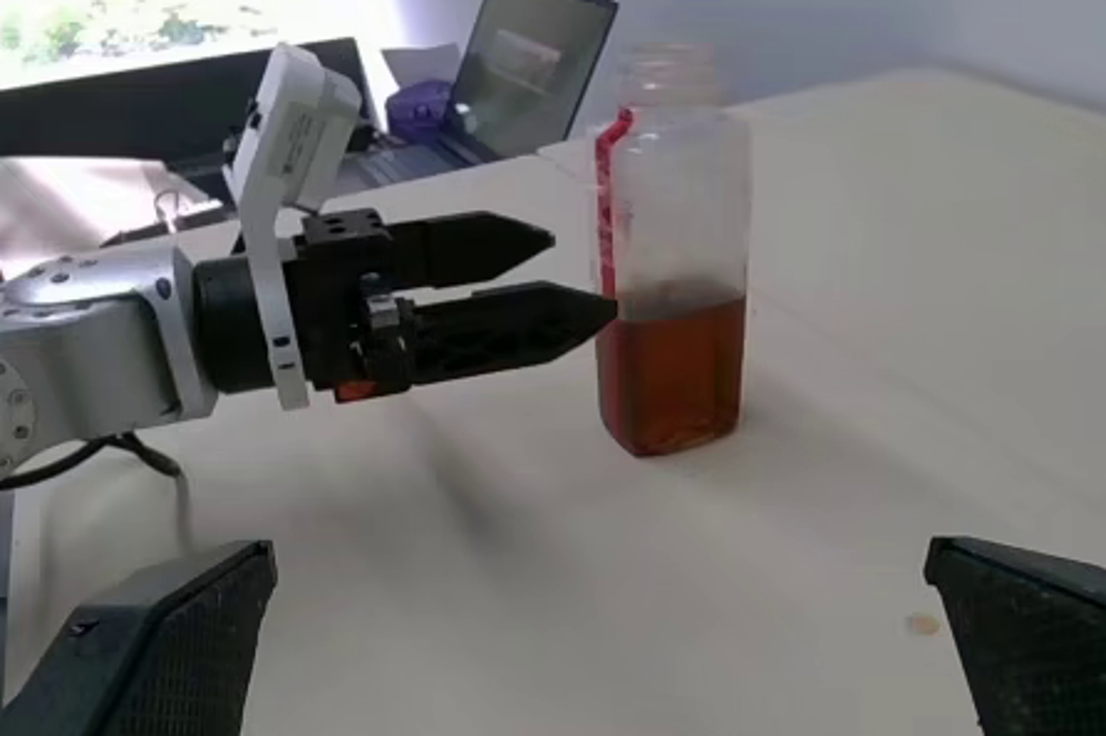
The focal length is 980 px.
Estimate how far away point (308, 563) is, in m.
0.378
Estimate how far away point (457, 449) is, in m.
0.435
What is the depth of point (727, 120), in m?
0.357
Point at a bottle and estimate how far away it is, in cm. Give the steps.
Pixel: (673, 162)
Edges: (673, 45), (673, 452)
Span in the image = 452 - 45 = 407 px
Real span: about 15.9 cm
Depth = focal length * real span / span in the image = 980 * 15.9 / 407 = 38.3 cm
